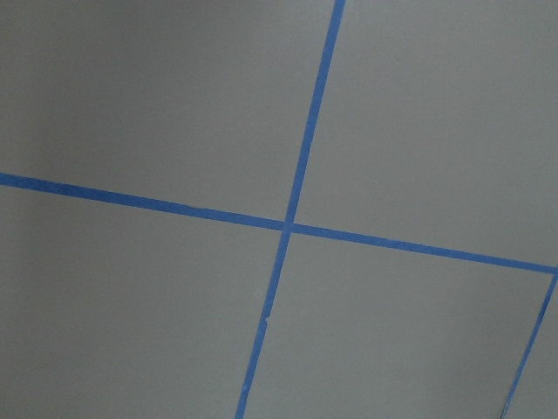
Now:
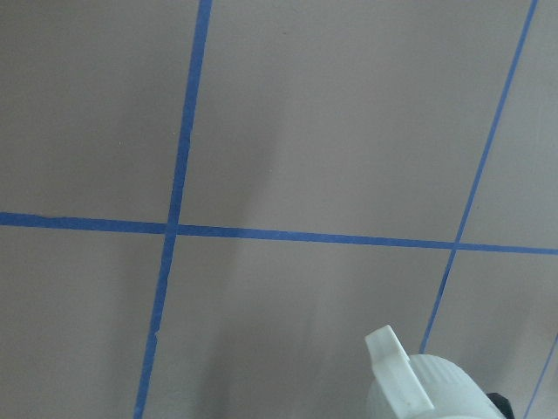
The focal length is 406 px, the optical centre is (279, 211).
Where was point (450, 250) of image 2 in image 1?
[551, 276]
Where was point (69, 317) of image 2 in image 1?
[200, 294]
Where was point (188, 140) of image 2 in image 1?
[308, 151]
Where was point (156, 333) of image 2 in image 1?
[267, 319]
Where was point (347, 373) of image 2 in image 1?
[437, 388]
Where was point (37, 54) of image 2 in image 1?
[202, 77]
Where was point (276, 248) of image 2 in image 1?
[377, 254]
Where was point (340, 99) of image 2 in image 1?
[445, 119]
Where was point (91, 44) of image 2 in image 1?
[241, 69]
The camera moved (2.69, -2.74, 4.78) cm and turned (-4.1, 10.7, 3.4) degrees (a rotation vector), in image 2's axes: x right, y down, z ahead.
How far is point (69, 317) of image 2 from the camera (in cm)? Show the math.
In image 1: (200, 294)
Lens distortion: small
Corrected for the turn = (200, 294) rotated by (4.1, -10.7, -3.4) degrees = (124, 275)
Shift in x = 124 - 69 = 55 px
Pixels from centre = 124 - 279 = -155 px
Depth = (focal length * move right - pixels from centre * move ahead) / shift = (406 * 2.69 - (-155) * 4.78) / 55 = (1092.14 - (-740.9)) / 55 = 1833.04 / 55 = 33.3 cm
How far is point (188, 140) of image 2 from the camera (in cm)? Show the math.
In image 1: (308, 151)
Lens distortion: small
Corrected for the turn = (308, 151) rotated by (4.1, -10.7, -3.4) degrees = (227, 121)
Shift in x = 227 - 188 = 39 px
Pixels from centre = 227 - 279 = -52 px
Depth = (focal length * move right - pixels from centre * move ahead) / shift = (406 * 2.69 - (-52) * 4.78) / 39 = (1092.14 - (-248.56)) / 39 = 1340.7 / 39 = 34.4 cm
